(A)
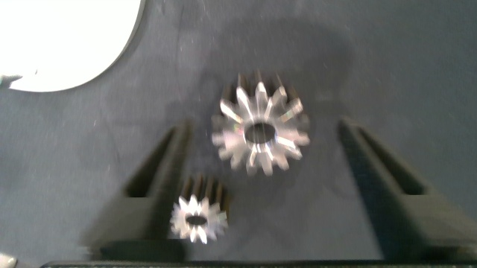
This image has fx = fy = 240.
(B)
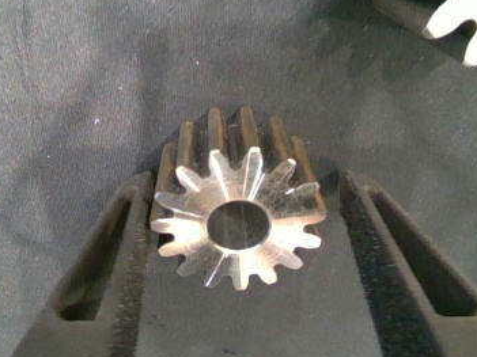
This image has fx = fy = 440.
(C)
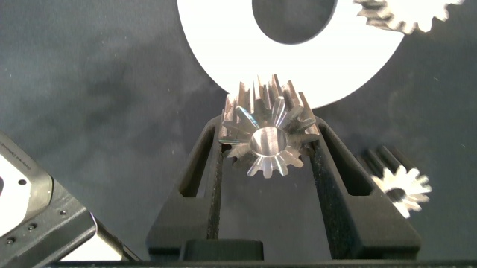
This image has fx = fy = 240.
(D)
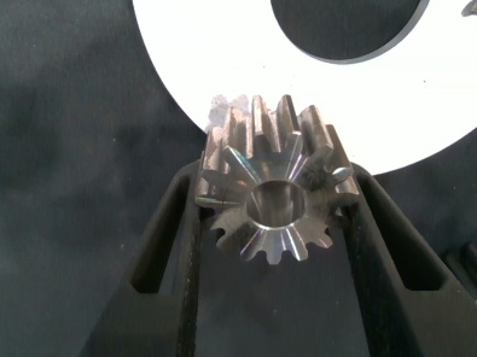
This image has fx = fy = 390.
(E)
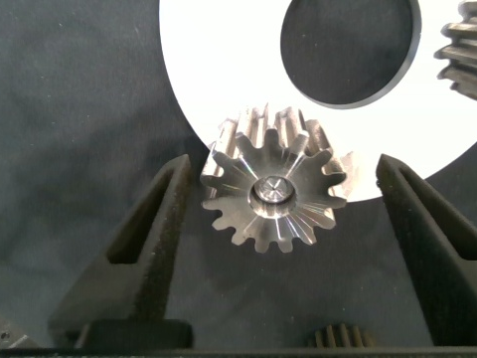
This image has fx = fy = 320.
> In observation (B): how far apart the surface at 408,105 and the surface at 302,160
Approx. 3.4cm.
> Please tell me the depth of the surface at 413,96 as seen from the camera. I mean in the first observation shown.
Approx. 14.1cm.
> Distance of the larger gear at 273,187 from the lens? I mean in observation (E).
Approx. 11.4cm.
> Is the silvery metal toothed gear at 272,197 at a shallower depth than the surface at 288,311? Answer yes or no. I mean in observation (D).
Yes.
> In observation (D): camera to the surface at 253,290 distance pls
Approx. 18.7cm.
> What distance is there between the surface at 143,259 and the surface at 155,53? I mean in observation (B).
Approx. 5.0cm.
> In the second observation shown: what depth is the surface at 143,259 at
Approx. 9.5cm.
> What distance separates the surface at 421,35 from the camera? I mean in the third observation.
Approx. 14.8cm.
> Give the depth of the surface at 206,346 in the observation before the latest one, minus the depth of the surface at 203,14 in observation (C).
6.3cm.
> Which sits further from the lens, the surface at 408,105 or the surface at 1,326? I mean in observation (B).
The surface at 1,326.
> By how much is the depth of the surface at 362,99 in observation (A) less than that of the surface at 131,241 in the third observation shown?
10.6cm.
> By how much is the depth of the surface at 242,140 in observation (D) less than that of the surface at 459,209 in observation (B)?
3.6cm.
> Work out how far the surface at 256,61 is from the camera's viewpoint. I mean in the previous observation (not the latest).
Approx. 13.4cm.
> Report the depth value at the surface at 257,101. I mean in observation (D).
Approx. 12.0cm.
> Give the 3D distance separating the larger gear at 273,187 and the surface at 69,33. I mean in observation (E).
Approx. 9.9cm.
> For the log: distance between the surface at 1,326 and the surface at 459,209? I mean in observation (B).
Approx. 16.0cm.
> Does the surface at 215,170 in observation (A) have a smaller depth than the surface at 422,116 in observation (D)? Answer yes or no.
No.
